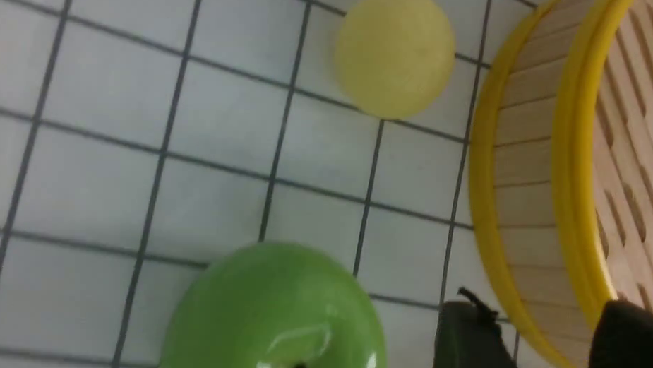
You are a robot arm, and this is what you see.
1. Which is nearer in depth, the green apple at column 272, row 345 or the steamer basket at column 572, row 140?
the green apple
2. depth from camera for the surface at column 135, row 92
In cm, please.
25.3 cm
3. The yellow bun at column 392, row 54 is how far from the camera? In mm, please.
276 mm
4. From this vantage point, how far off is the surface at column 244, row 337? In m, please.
0.193 m
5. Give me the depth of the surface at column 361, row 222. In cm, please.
29.3 cm
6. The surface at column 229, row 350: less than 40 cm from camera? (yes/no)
yes
